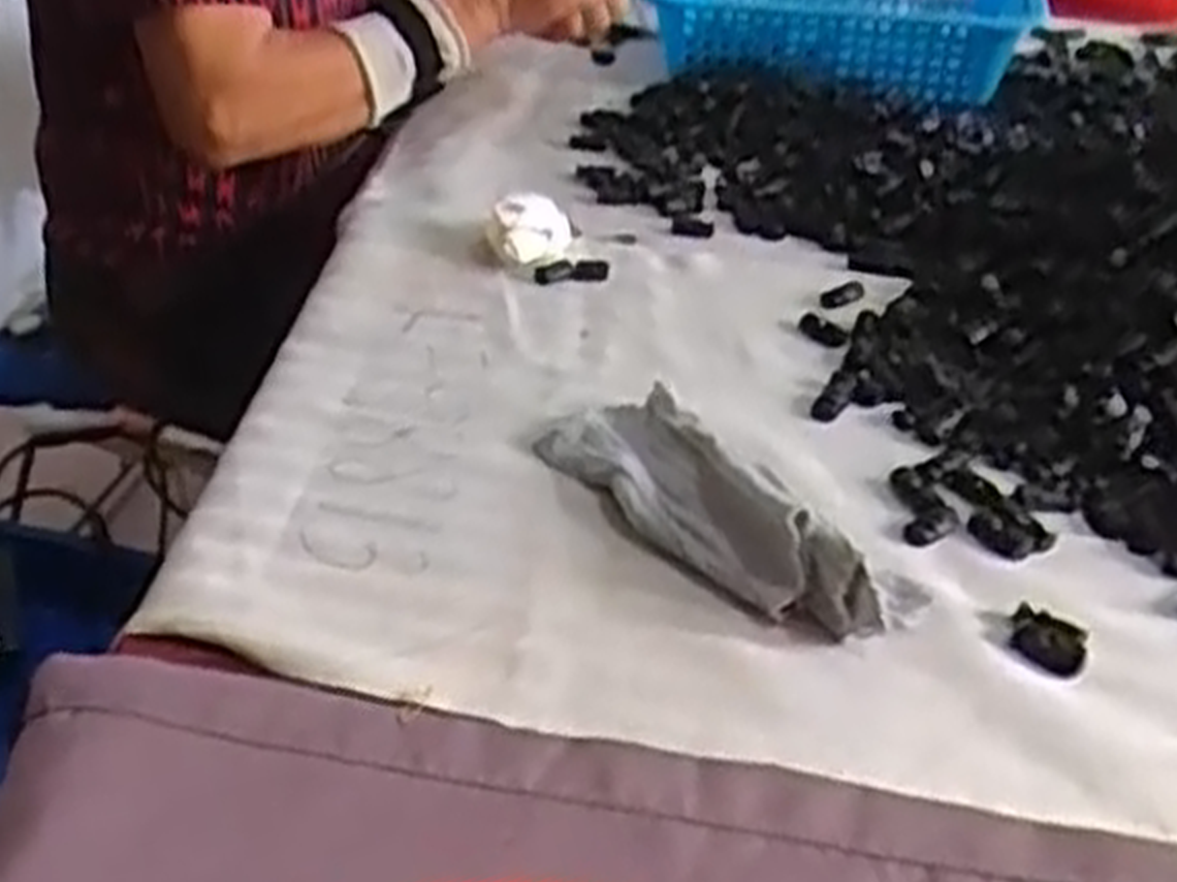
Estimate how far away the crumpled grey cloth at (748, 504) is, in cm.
63.3
